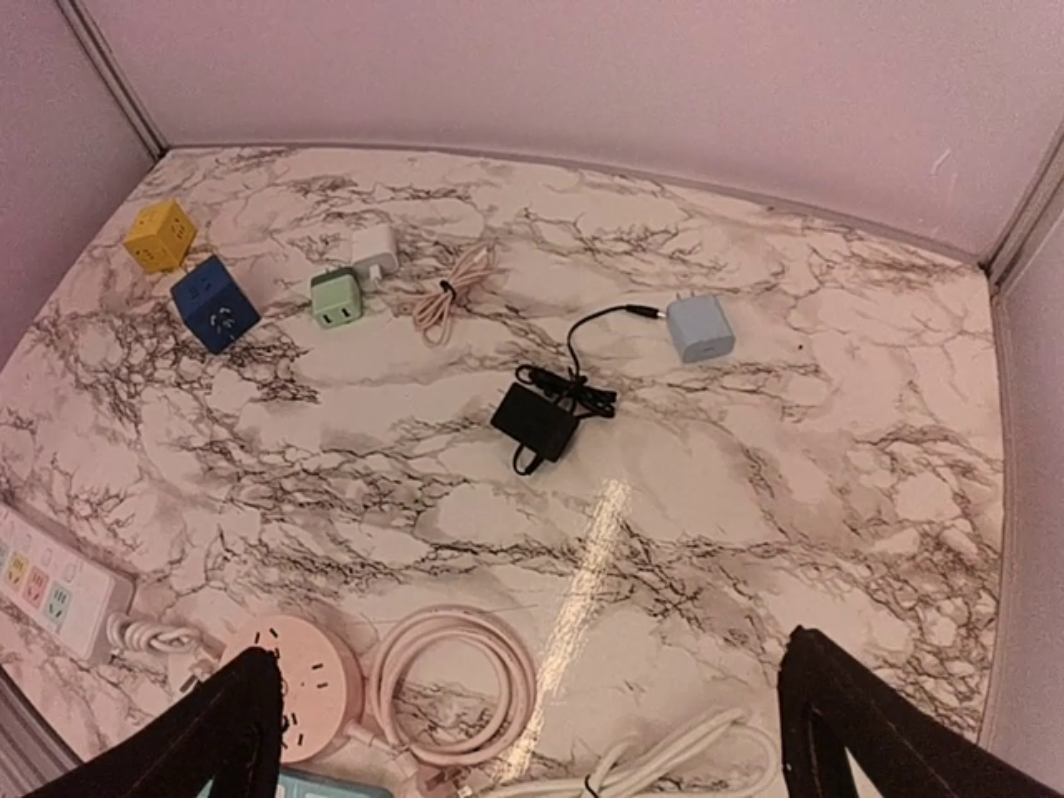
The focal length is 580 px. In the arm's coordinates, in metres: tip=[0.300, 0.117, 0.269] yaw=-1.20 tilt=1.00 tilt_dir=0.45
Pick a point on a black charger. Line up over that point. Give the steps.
Black charger: pixel (541, 419)
Where the gripper would land: (575, 699)
Gap right in the picture ~ -0.013 m
Gap up in the picture ~ 0.179 m
Picture right, in the arm's axes = (cos(yaw), sin(yaw)) = (cos(-1.20), sin(-1.20)) = (0.362, -0.932)
Picture up, in the arm's axes = (-sin(yaw), cos(yaw)) = (0.932, 0.362)
Move = gap right * picture right + gap up * picture up = -0.013 * (0.362, -0.932) + 0.179 * (0.932, 0.362) = (0.162, 0.077) m
Goal = tip + move = (0.300, 0.117) + (0.162, 0.077) = (0.462, 0.194) m
Length of the move = sqrt(0.162**2 + 0.077**2) = 0.179 m
Already lined up (within 0.02 m)? 0.179 >= 0.02, so no
